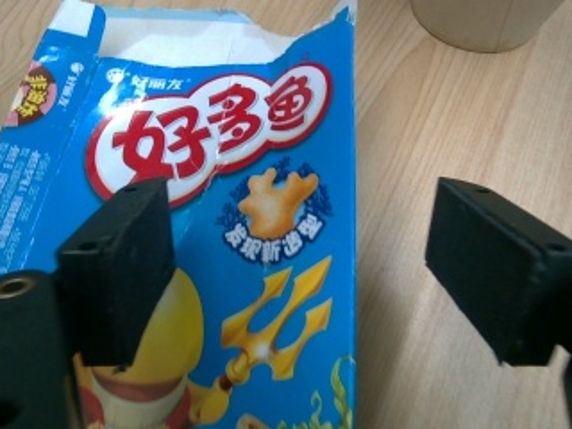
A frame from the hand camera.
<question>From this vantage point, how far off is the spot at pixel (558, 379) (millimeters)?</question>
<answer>111 millimeters.</answer>
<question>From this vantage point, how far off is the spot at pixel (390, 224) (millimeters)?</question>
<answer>128 millimeters.</answer>
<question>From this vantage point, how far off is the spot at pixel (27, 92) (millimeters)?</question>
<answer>119 millimeters.</answer>
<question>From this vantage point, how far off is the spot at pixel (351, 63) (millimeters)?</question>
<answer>104 millimeters.</answer>
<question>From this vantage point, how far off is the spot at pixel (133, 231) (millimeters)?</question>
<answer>73 millimeters.</answer>
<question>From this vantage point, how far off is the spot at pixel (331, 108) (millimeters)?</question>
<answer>103 millimeters.</answer>
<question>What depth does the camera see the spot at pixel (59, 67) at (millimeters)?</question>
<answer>The depth is 125 millimeters.</answer>
